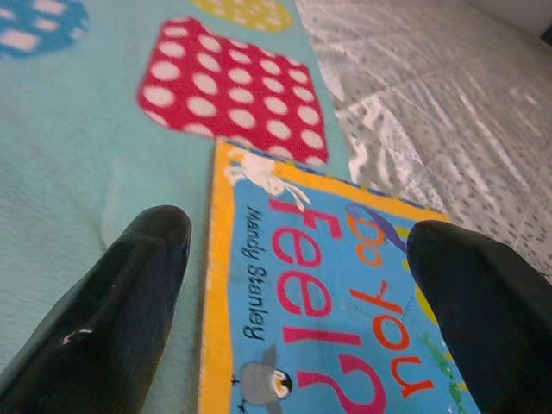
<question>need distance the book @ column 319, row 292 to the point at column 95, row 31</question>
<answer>0.221m.</answer>
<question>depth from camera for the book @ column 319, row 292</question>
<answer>0.155m.</answer>
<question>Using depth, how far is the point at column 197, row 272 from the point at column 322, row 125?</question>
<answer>0.177m.</answer>
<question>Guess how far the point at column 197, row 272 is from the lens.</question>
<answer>0.137m.</answer>
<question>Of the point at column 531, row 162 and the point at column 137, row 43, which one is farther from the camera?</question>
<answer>The point at column 531, row 162.</answer>
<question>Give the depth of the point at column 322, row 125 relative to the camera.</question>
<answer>0.275m.</answer>
